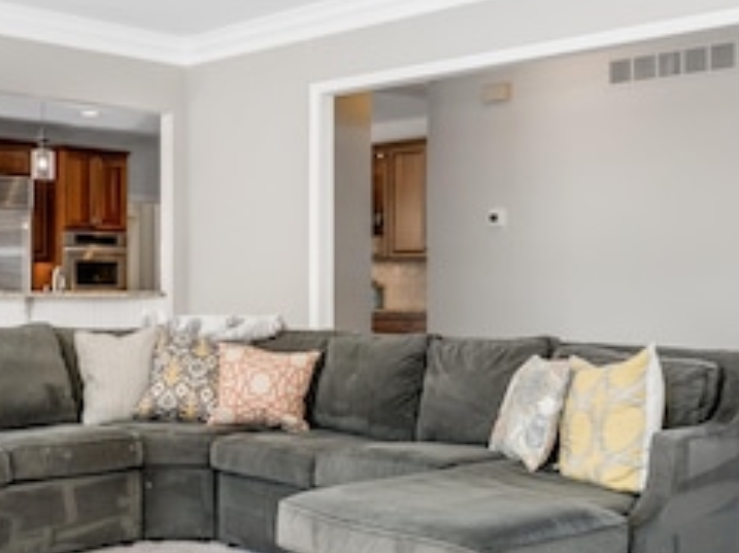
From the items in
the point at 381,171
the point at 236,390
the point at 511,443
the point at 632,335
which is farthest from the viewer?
the point at 381,171

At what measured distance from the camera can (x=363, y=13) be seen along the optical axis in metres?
5.75

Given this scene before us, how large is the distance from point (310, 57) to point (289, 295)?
133 cm

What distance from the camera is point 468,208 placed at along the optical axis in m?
6.84

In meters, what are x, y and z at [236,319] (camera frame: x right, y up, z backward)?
(-0.67, -0.22, -5.48)

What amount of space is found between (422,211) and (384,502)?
19.1 ft

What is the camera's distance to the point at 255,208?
6.38m

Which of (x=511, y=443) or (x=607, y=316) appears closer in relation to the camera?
(x=511, y=443)

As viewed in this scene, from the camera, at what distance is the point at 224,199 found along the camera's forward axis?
656 cm

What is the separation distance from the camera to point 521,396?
4.00m

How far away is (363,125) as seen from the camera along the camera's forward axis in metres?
7.14

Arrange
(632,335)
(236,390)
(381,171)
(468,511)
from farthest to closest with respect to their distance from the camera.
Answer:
(381,171), (632,335), (236,390), (468,511)

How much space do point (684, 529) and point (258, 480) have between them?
1.73 metres

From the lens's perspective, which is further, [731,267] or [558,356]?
[731,267]

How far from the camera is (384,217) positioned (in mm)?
9166

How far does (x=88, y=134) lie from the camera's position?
10102 mm

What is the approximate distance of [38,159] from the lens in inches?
298

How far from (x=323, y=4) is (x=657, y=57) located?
1829 mm

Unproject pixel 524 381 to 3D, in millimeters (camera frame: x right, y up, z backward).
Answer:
(558, -381, -4033)

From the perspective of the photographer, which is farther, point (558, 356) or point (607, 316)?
point (607, 316)

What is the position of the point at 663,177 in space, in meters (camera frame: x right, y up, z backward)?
(1.57, 0.53, -6.00)

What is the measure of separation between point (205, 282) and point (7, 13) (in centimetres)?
192

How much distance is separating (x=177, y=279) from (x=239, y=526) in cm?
248
